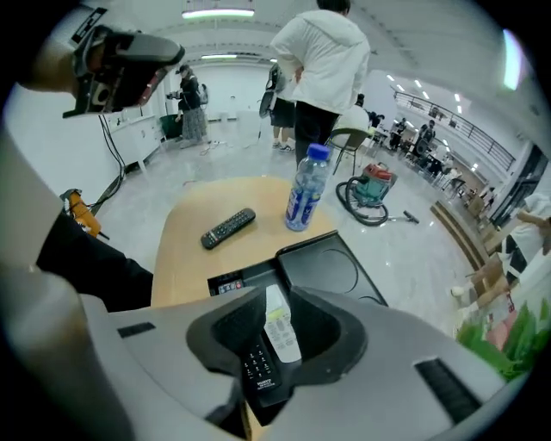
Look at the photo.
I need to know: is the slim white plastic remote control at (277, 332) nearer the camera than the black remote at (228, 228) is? yes
